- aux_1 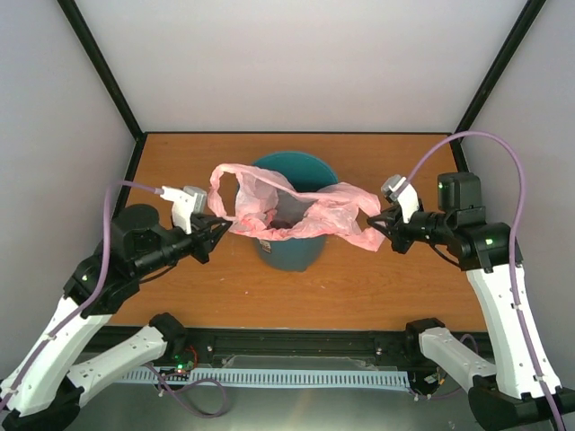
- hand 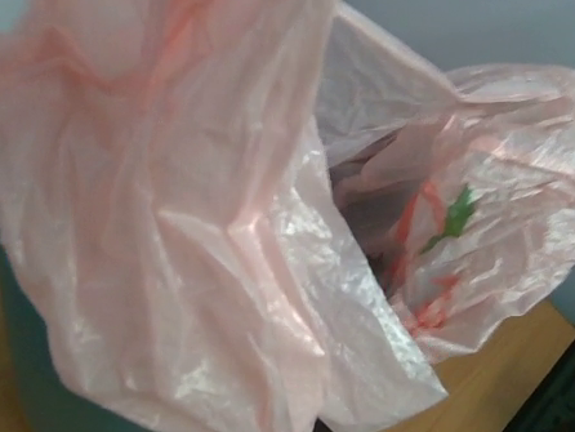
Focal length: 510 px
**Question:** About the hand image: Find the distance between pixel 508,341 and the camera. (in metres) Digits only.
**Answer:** 0.649

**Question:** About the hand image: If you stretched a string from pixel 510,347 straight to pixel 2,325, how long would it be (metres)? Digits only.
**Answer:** 0.577

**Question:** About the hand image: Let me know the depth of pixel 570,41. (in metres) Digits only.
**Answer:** 0.695

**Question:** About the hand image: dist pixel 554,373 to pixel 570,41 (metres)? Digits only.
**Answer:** 0.445

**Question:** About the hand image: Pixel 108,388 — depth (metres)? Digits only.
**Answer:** 0.076

